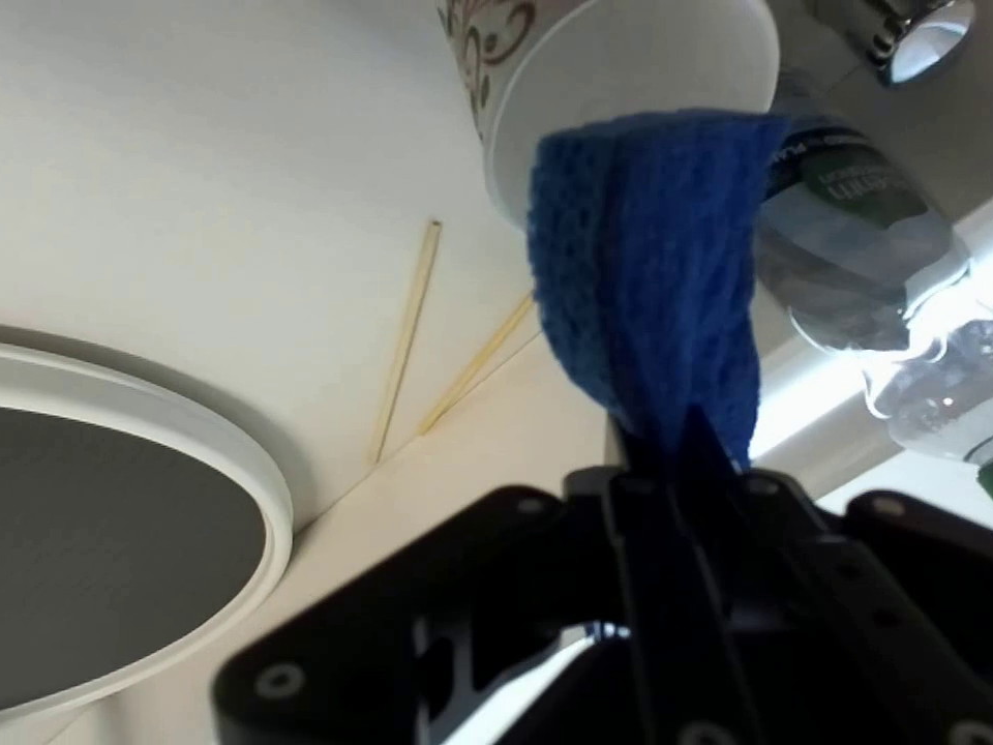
Centring the blue sponge horizontally in the photo means moving it to the left.
The vertical direction in the picture that takes the blue sponge to the paper cup is up.
